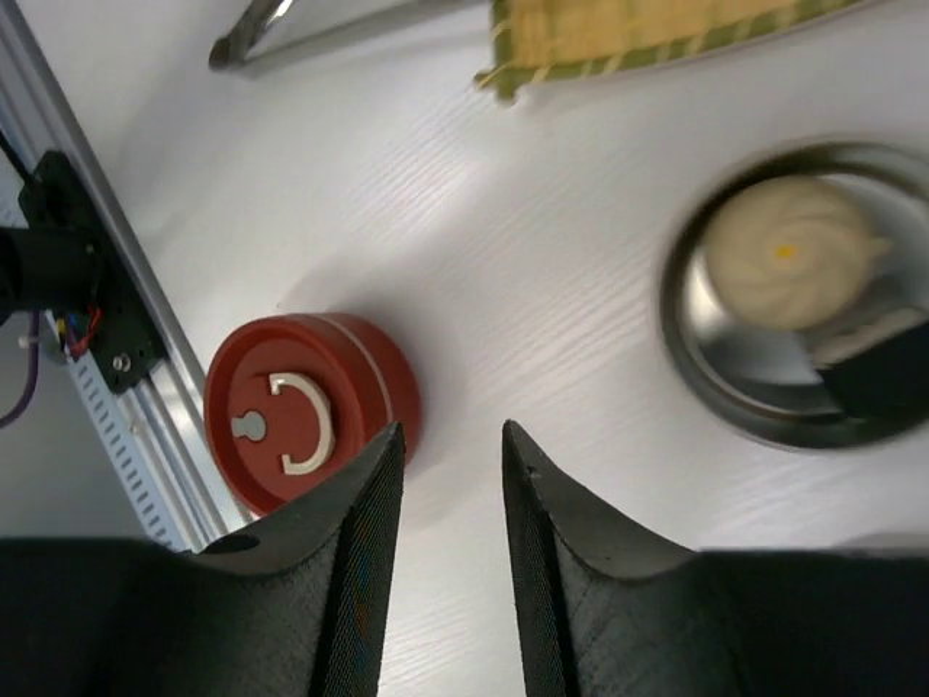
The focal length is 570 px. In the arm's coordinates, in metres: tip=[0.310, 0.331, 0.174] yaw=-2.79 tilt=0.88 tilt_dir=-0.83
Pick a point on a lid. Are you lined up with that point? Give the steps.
Lid: at (285, 413)
Spot straight below the gripper: (580, 370)
Gap right in the image ≈ -0.145 m
Gap up in the image ≈ -0.026 m
Image right, in the arm's axes = (cos(yaw), sin(yaw)) = (cos(-2.79), sin(-2.79)) = (-0.939, -0.344)
Image up, in the arm's axes = (-sin(yaw), cos(yaw)) = (0.344, -0.939)
Move = gap right × image right + gap up × image up = -0.145 × (-0.939, -0.344) + (-0.026) × (0.344, -0.939) = (0.127, 0.074) m
Goal = tip + move = (0.310, 0.331) + (0.127, 0.074) = (0.437, 0.405) m
Length of the move = √(0.127² + 0.074²) = 0.147 m
Lined up (within 0.02 m)? 0.147 ≥ 0.02, so no
